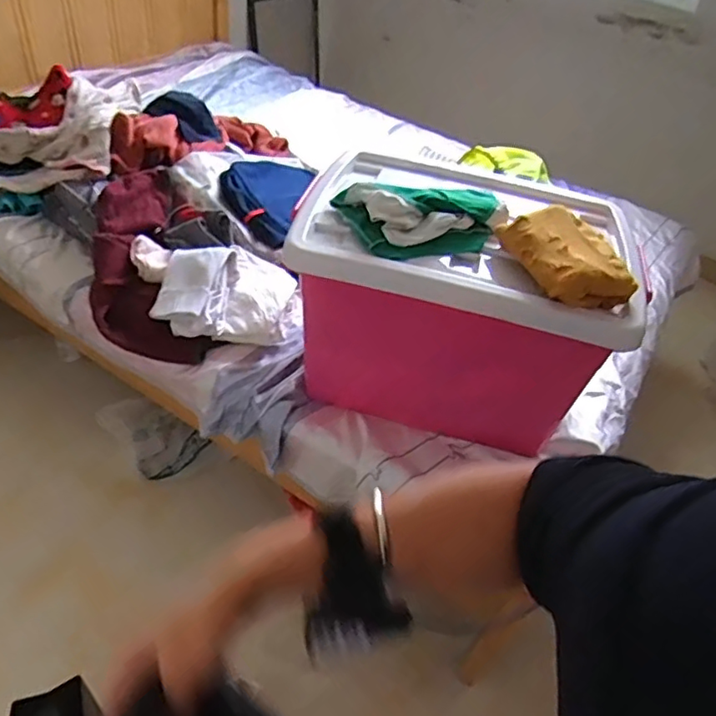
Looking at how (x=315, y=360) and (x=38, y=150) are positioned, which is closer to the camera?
(x=315, y=360)

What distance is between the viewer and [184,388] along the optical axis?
1232mm

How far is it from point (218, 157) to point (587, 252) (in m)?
0.952

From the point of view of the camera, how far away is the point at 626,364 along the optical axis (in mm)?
1363

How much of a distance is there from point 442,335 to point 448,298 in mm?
87

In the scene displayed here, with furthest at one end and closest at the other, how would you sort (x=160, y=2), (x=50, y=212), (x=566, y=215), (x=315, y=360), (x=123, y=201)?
(x=160, y=2) → (x=50, y=212) → (x=123, y=201) → (x=315, y=360) → (x=566, y=215)

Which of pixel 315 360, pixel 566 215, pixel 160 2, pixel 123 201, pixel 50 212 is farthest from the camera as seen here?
pixel 160 2

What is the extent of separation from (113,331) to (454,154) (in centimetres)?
126.1

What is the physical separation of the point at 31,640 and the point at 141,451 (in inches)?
18.32

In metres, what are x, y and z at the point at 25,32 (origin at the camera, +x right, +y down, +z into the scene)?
(-0.986, -0.966, 1.751)

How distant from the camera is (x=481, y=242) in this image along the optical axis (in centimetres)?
96.2

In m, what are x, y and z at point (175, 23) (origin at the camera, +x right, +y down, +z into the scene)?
(-0.668, -1.225, 2.165)

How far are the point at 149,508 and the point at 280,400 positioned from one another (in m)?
0.618

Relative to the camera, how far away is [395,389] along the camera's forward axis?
1098 mm

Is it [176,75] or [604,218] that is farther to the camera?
[176,75]

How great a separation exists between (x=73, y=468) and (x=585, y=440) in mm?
1628

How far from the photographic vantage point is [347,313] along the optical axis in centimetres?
97.5

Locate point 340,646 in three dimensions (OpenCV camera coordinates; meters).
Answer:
(-0.012, 0.187, 0.383)

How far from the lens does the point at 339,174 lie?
3.700 feet

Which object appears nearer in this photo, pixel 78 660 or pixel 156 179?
pixel 78 660

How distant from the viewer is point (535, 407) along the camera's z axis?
104.0cm

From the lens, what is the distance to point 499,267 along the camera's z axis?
979mm

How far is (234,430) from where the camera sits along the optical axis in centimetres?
115.9
